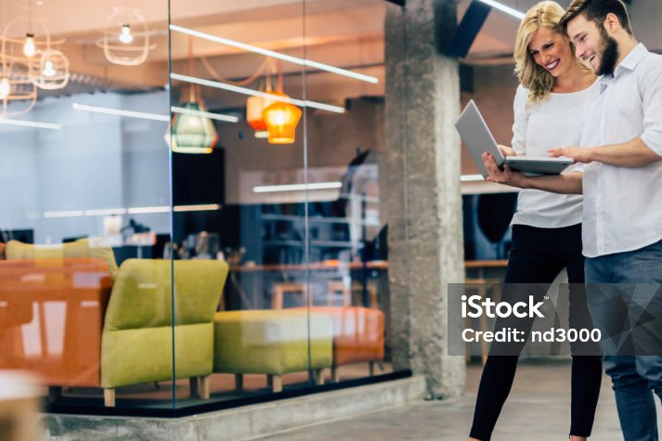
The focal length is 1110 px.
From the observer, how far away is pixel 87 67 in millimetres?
7079

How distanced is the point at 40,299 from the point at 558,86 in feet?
10.2

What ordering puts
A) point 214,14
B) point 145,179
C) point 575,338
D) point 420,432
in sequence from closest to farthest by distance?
point 575,338 < point 420,432 < point 214,14 < point 145,179

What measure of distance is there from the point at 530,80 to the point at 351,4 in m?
3.58

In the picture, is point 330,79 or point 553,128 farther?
point 330,79

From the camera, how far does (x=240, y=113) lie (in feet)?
28.4

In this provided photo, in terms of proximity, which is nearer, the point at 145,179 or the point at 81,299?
the point at 81,299

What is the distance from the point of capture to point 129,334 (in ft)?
18.1

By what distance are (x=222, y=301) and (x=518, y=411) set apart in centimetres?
180

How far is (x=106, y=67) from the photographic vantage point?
705cm

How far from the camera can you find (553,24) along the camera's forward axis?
3.58 meters

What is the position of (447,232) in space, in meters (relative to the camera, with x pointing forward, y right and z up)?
(7.25, 0.76, -0.08)

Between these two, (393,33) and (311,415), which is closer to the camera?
(311,415)

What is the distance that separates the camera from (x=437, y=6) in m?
7.31

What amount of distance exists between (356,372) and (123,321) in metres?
1.82

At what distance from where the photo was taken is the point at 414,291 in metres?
7.25

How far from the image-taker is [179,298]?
5692 mm

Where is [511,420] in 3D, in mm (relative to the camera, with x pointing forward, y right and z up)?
(5921, 964, -1069)

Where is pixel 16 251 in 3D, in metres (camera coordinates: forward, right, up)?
(6.02, -1.70, -0.17)

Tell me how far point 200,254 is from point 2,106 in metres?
3.74

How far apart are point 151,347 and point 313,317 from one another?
1.37 meters

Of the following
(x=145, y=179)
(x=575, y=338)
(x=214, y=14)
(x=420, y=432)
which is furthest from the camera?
(x=145, y=179)

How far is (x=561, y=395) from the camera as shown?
7118 mm
